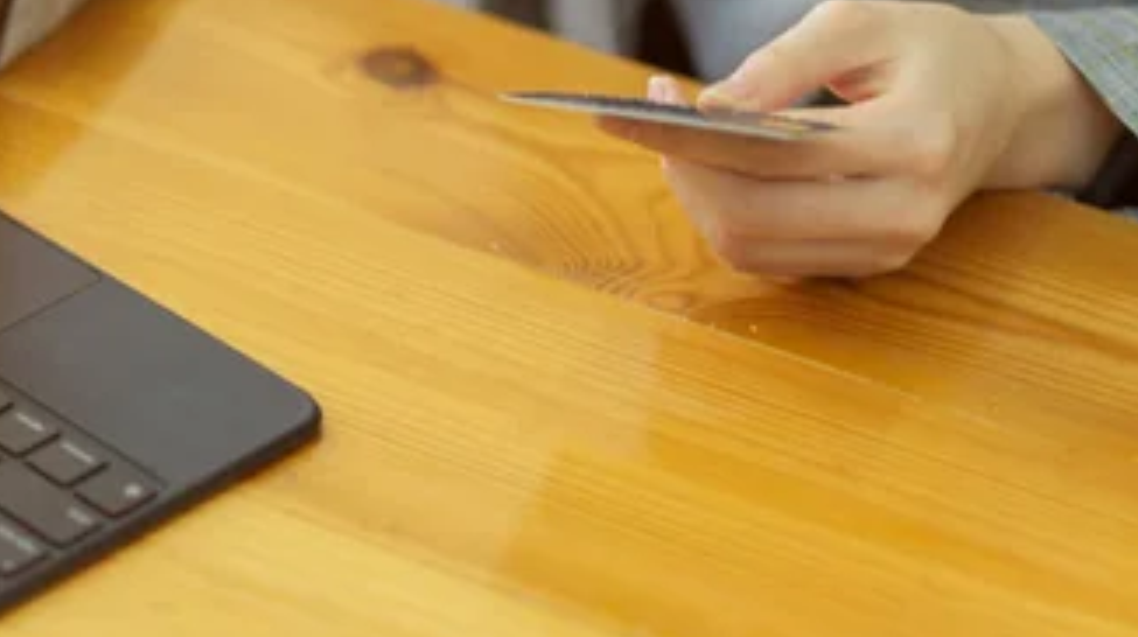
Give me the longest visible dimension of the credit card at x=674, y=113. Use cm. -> Around 7.8 cm
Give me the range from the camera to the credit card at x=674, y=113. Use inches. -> Around 34.9 in
